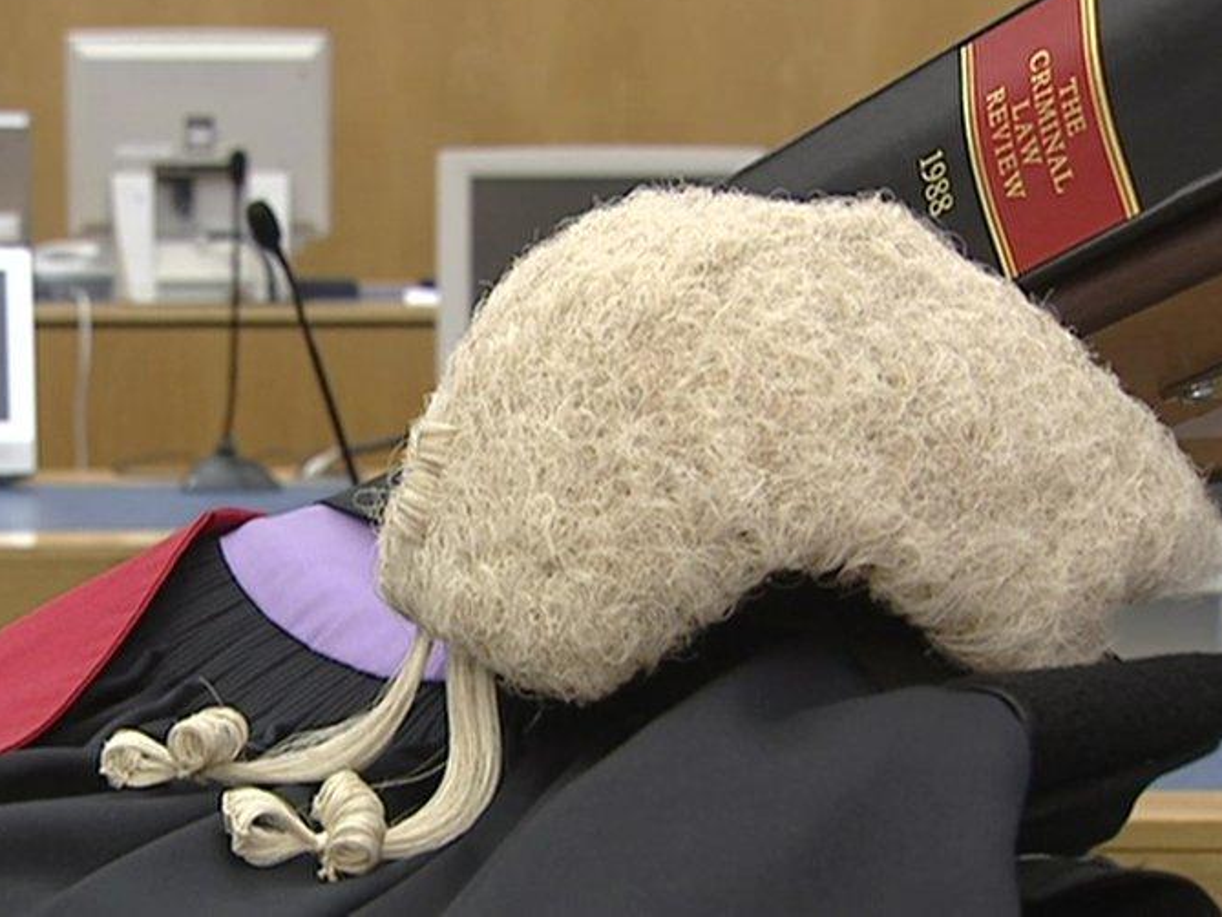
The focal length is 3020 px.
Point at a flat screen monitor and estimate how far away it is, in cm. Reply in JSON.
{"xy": [537, 205], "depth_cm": 292.6}
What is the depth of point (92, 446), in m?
3.75
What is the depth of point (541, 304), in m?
1.28
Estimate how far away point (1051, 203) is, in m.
1.32
